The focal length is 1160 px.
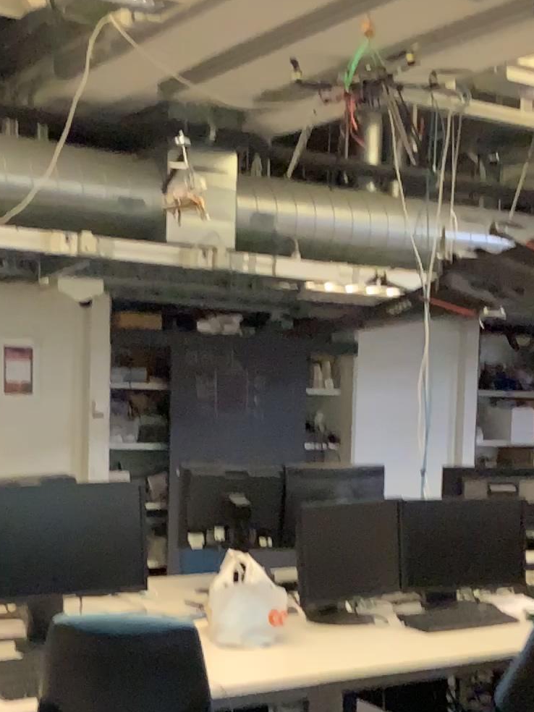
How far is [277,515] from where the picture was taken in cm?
481

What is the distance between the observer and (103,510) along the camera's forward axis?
3.57 meters

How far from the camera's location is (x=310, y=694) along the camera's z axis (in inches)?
131

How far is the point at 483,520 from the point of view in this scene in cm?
452

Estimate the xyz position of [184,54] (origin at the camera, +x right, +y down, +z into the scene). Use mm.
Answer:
(-310, -1119, 4461)

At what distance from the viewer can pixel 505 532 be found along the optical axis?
14.9 ft

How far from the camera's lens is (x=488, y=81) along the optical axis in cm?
438

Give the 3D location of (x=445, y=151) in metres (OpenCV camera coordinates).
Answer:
(0.63, -0.72, 4.26)

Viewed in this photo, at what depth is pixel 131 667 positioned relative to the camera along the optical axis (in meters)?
2.57

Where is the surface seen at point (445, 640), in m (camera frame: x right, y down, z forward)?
(0.58, 0.92, 3.70)

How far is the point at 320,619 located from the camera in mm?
4112

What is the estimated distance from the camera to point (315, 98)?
5097mm
